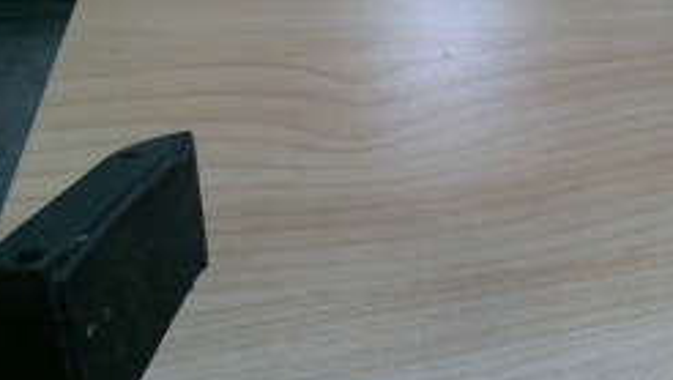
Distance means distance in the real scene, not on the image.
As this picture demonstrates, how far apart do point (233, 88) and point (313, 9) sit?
0.161ft

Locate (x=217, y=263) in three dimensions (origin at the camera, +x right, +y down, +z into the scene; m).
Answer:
(-0.027, 0.017, 0.144)

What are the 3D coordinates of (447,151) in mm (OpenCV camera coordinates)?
(32, -11, 166)

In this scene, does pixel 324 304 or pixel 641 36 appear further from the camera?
pixel 641 36

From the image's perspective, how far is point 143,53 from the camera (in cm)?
19.5

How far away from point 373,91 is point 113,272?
0.121 metres

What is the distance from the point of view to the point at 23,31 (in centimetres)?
148.3

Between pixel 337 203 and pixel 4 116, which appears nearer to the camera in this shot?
pixel 337 203

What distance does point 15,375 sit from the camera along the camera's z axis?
0.070m

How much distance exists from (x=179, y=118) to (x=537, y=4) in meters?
0.136

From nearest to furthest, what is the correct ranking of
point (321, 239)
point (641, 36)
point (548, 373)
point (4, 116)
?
point (548, 373)
point (321, 239)
point (641, 36)
point (4, 116)

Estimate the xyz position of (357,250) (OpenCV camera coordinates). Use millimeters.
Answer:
(5, 14, 146)

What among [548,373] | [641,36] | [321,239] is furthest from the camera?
[641,36]

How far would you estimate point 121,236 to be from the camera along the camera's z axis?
7.7 cm

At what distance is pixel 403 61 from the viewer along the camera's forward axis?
19.2cm

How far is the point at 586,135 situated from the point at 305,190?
85mm

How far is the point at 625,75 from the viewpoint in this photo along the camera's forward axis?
0.187m

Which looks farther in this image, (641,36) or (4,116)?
(4,116)

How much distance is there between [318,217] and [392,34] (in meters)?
0.082

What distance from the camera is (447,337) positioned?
131 mm

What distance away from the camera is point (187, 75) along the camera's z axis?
0.617ft

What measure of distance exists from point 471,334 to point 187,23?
141 millimetres

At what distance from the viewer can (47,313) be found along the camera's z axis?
6.6cm
